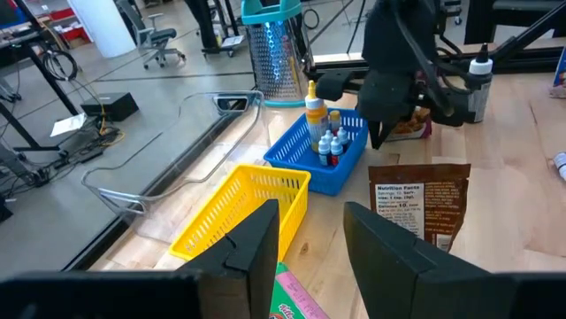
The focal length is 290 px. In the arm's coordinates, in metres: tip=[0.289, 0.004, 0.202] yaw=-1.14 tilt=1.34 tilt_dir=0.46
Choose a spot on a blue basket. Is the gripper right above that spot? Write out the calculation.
Blue basket: at (295, 153)
Spot straight below the gripper: below the picture
Gap right in the picture ≈ -0.018 m
Gap up in the picture ≈ 0.318 m
Picture right, in the arm's axes = (cos(yaw), sin(yaw)) = (cos(-1.14), sin(-1.14)) = (0.418, -0.909)
Picture up, in the arm's axes = (-sin(yaw), cos(yaw)) = (0.909, 0.418)
Move = gap right × picture right + gap up × picture up = -0.018 × (0.418, -0.909) + 0.318 × (0.909, 0.418) = (0.282, 0.149) m
New position = tip + move = (0.289, 0.004) + (0.282, 0.149) = (0.571, 0.153) m
Length of the move = √(0.282² + 0.149²) = 0.319 m
Lined up (within 0.02 m)? 0.319 ≥ 0.02, so no
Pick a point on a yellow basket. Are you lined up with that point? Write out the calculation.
Yellow basket: at (256, 184)
Spot straight below the gripper: below the picture
Gap right in the picture ≈ -0.074 m
Gap up in the picture ≈ 0.238 m
Picture right, in the arm's axes = (cos(yaw), sin(yaw)) = (cos(-1.14), sin(-1.14)) = (0.418, -0.909)
Picture up, in the arm's axes = (-sin(yaw), cos(yaw)) = (0.909, 0.418)
Move = gap right × picture right + gap up × picture up = -0.074 × (0.418, -0.909) + 0.238 × (0.909, 0.418) = (0.185, 0.167) m
New position = tip + move = (0.289, 0.004) + (0.185, 0.167) = (0.474, 0.171) m
Length of the move = √(0.185² + 0.167²) = 0.249 m
Lined up (within 0.02 m)? 0.249 ≥ 0.02, so no
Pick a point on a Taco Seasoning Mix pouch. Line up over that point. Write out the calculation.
Taco Seasoning Mix pouch: at (417, 191)
Spot straight below the gripper: below the picture
Gap right in the picture ≈ 0.091 m
Gap up in the picture ≈ 0.110 m
Picture right, in the arm's axes = (cos(yaw), sin(yaw)) = (cos(-1.14), sin(-1.14)) = (0.418, -0.909)
Picture up, in the arm's axes = (-sin(yaw), cos(yaw)) = (0.909, 0.418)
Move = gap right × picture right + gap up × picture up = 0.091 × (0.418, -0.909) + 0.110 × (0.909, 0.418) = (0.138, -0.037) m
New position = tip + move = (0.289, 0.004) + (0.138, -0.037) = (0.427, -0.033) m
Length of the move = √(0.138² + (-0.037)²) = 0.143 m
Already lined up (within 0.02 m)? 0.143 ≥ 0.02, so no
